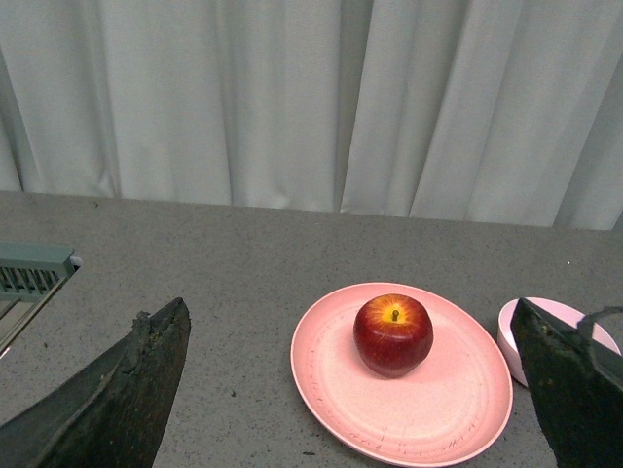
[request] Down or up in the picture: which way must the plate @ (435, 416) go to end up at the apple?
[reply] Up
[request] If the goal is alignment with the plate @ (435, 416), is the correct sideways move for the gripper right or left?
[reply] Right
[request] From the gripper, is the apple toward the left or right edge of the image?
[reply] Right
